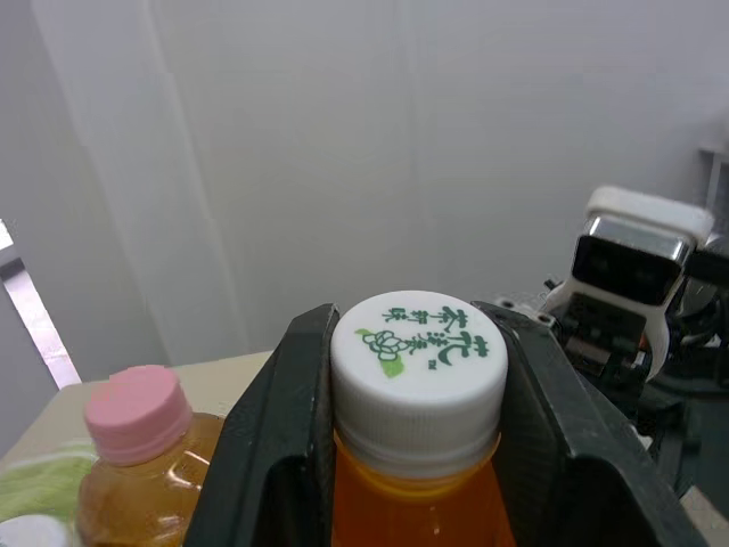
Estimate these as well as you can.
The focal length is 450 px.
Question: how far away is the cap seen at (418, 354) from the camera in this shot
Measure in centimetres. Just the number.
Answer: 7.5

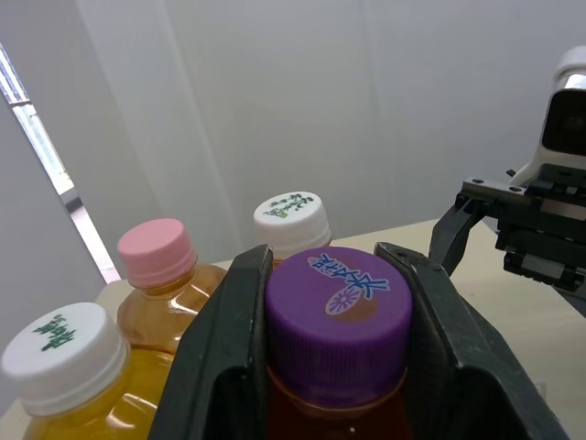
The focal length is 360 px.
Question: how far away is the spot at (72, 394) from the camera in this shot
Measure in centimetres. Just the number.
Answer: 10.0

